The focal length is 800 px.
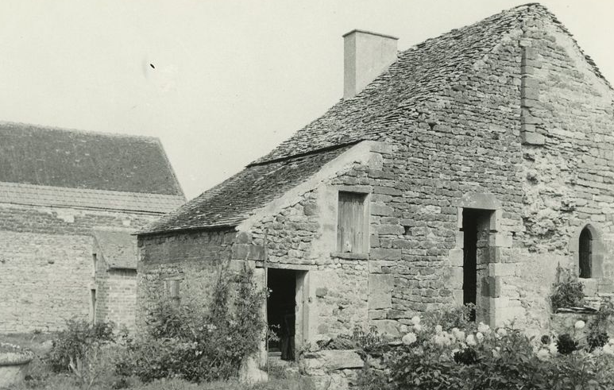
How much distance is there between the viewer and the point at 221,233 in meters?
14.7

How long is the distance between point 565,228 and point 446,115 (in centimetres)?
357

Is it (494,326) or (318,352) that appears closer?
(318,352)

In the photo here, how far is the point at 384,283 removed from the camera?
14736 millimetres

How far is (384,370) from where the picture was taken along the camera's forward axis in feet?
30.6

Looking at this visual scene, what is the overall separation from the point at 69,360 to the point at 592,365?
990 centimetres

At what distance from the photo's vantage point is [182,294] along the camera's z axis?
16.1m

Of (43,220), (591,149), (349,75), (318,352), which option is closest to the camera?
(318,352)

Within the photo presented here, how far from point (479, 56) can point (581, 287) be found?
5.12 meters

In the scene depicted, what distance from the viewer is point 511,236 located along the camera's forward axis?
15.7m

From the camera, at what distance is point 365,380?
9.27 metres

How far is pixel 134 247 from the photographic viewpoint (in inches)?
1028

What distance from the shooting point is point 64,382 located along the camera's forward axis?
43.5ft

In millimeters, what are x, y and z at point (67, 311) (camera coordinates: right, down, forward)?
(-8434, 4118, 28784)

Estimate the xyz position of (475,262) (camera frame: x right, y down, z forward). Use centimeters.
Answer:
(379, 152, 1787)

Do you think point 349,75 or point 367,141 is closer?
point 367,141

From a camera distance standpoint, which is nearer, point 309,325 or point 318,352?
point 318,352

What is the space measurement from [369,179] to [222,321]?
3.68 m

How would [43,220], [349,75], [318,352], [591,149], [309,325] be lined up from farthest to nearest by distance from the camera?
1. [43,220]
2. [349,75]
3. [591,149]
4. [309,325]
5. [318,352]

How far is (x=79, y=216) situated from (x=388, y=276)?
1783 centimetres

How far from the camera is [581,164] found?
54.4ft

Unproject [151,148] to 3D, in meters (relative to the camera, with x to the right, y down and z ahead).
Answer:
(-6.52, -1.97, 34.17)

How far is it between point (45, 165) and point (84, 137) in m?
2.89
